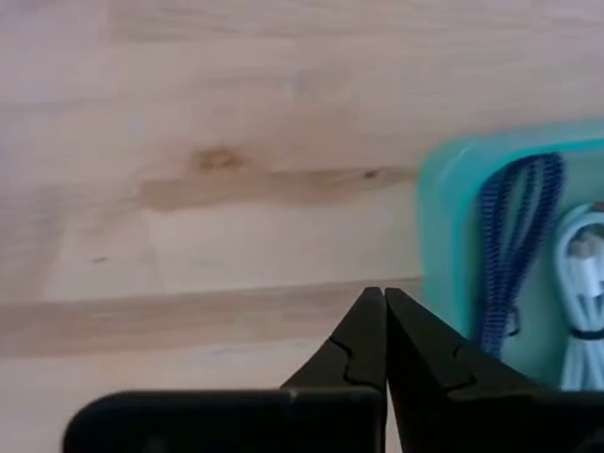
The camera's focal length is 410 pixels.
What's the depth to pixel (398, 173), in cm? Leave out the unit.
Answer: 15.6
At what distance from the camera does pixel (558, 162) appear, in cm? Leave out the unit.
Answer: 15.0
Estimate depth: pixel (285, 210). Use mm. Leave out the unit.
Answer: 164
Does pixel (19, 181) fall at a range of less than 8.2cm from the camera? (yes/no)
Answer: no
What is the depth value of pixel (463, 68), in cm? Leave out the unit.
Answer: 14.2
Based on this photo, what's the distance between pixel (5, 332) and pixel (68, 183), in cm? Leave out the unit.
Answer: 7.8
